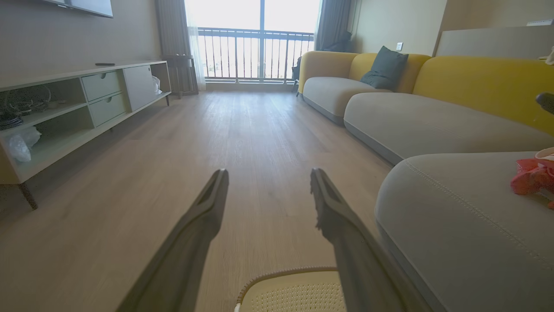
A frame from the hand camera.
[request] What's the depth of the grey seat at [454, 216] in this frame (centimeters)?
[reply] Somewhere near 44.8 cm.
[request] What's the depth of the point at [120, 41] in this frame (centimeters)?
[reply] Somewhere near 203.4 cm.
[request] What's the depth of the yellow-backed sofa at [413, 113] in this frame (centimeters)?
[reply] Somewhere near 113.2 cm.
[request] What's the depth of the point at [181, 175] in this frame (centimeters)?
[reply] Somewhere near 115.4 cm.
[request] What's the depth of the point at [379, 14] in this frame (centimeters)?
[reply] Somewhere near 252.8 cm.
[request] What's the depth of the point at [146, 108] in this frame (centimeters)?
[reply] Somewhere near 241.3 cm.
